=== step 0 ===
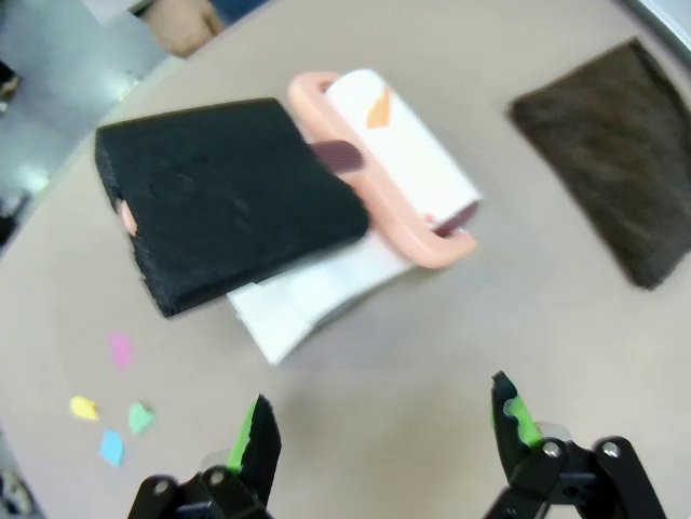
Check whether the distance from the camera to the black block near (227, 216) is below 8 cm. nope
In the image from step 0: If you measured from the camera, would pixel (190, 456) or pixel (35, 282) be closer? pixel (190, 456)
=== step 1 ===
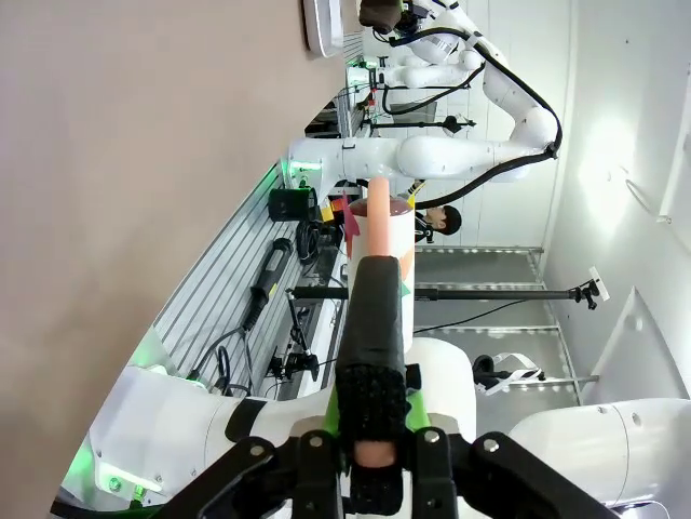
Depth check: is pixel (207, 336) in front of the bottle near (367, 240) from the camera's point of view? nope
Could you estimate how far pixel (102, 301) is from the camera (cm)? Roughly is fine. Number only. 22
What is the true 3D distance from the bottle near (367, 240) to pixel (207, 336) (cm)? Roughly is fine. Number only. 49
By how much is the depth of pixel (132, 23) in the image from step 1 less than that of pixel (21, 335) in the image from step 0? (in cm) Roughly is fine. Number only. 7
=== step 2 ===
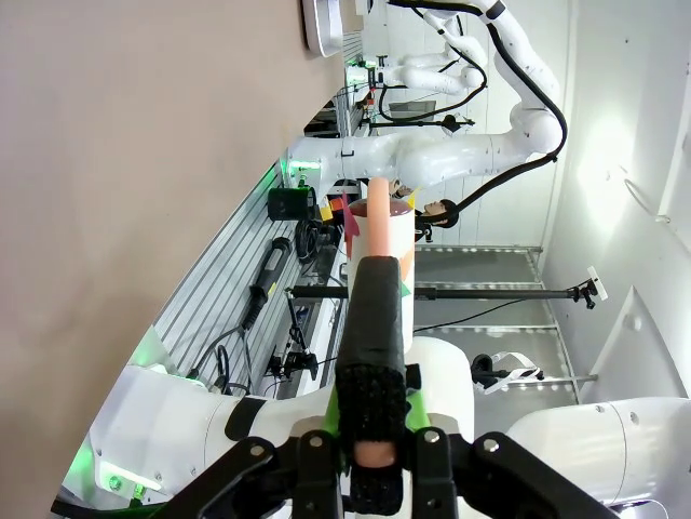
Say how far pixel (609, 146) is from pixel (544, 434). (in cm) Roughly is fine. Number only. 321
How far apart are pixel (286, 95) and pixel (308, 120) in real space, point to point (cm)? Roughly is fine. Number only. 13
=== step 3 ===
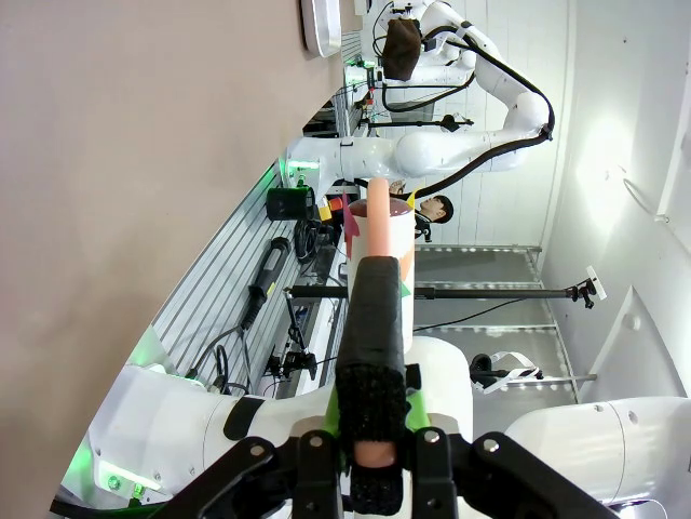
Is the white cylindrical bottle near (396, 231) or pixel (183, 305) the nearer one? white cylindrical bottle near (396, 231)
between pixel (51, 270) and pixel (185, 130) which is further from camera pixel (185, 130)
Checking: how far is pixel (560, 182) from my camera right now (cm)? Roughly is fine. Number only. 367
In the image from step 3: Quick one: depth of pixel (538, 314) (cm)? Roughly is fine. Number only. 350
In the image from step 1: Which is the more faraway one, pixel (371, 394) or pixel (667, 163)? pixel (667, 163)
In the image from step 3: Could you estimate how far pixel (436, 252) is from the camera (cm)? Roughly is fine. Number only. 456
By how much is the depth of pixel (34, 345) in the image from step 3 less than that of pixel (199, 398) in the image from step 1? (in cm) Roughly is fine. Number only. 20
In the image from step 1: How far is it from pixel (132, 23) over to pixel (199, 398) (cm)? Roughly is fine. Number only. 34
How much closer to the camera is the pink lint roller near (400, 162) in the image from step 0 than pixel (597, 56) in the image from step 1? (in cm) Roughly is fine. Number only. 234
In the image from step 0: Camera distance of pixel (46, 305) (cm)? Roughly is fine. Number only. 28
